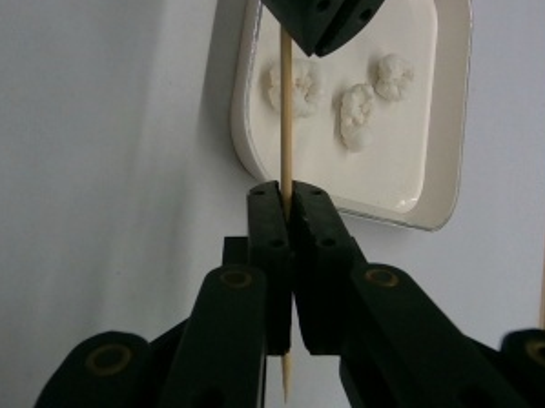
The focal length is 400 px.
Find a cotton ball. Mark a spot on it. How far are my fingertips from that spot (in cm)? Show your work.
Where the fingertips would meet: pixel (281, 219), depth ≈ 11.2 cm
Cotton ball: pixel (394, 68), depth ≈ 18.3 cm
Forward = object depth − fingertip depth = 18.3 − 11.2 = 7.1 cm
Right of the fingertips ≈ 5.8 cm
Down from the fingertips ≈ -6.5 cm
Distance = √(forward² + right² + down²) = √(7.1² + 5.8² + (-6.5)²) = 11.2 cm
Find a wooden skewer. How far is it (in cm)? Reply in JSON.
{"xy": [287, 188], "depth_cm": 9.2}
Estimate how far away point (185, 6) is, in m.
0.132
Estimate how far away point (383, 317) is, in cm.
5.7
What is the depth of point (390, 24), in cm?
20.4
